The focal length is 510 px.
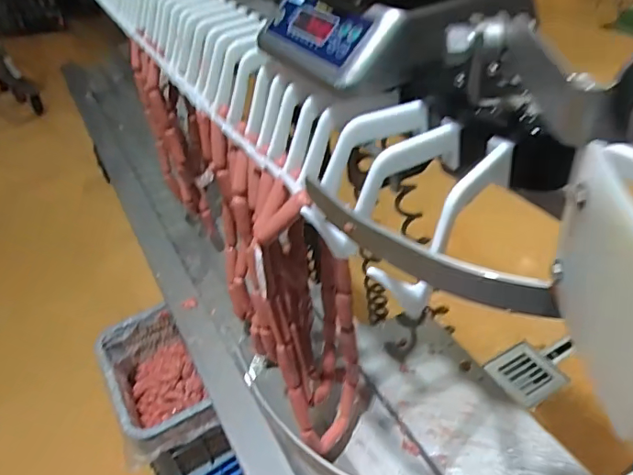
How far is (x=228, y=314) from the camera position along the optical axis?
1.169 metres

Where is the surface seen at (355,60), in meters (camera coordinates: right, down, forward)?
(0.040, -0.182, 0.525)

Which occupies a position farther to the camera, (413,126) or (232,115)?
(232,115)

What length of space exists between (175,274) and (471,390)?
2.467 ft

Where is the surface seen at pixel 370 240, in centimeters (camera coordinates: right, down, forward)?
(4.9, 0.3, 46.5)

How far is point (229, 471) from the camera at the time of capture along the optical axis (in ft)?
4.575

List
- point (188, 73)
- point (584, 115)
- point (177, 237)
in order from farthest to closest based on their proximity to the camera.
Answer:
point (177, 237)
point (188, 73)
point (584, 115)

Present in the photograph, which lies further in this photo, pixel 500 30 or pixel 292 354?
pixel 292 354

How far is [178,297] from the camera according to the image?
3.817ft

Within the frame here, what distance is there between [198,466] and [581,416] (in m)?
1.186

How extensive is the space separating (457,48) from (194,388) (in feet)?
3.654

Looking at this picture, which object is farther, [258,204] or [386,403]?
[386,403]

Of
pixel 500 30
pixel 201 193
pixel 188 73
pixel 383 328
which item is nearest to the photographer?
pixel 500 30

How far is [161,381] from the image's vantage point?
4.191 feet

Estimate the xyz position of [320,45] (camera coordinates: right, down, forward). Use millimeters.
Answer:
(5, -216, 574)

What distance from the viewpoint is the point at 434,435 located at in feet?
2.894

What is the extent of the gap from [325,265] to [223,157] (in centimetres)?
23.3

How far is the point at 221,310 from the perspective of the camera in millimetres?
1165

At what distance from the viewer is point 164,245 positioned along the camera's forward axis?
4.522 ft

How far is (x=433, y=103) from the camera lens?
54.4 centimetres

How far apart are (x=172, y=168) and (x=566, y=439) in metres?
1.463

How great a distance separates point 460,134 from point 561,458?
61.2cm

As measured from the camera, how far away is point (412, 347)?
40.07 inches
